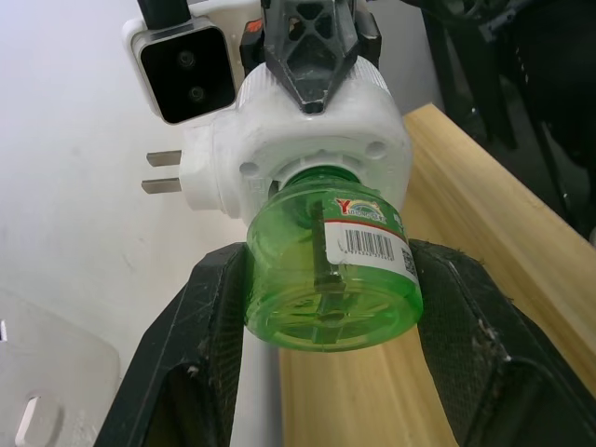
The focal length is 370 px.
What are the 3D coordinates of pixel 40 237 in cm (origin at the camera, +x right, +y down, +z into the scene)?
(-14.5, 1.0, 20.5)

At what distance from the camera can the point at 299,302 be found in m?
0.08

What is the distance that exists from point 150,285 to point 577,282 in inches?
13.35

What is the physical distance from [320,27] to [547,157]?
1.00m

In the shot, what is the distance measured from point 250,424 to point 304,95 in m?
0.31

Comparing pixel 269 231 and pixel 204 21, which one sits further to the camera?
pixel 204 21

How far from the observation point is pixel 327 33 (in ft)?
0.34

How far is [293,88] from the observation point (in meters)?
0.10

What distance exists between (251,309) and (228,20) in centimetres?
13.8

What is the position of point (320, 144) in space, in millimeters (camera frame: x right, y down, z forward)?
(7, -20, 100)

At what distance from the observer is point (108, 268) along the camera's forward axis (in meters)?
0.24

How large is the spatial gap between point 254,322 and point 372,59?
114 mm

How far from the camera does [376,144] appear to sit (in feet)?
0.34

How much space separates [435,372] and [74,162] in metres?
0.26

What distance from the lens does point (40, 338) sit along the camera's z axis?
152mm

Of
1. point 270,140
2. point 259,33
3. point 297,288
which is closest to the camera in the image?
point 297,288

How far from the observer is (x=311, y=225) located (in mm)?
82

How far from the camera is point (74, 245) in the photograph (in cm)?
22.5

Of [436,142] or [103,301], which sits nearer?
[103,301]

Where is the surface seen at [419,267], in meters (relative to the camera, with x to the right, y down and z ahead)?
(0.029, 0.012, 0.087)

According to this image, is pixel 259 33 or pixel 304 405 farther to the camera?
pixel 304 405

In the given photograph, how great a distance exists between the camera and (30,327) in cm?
15.1

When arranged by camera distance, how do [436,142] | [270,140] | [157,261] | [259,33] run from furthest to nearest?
[436,142], [157,261], [259,33], [270,140]
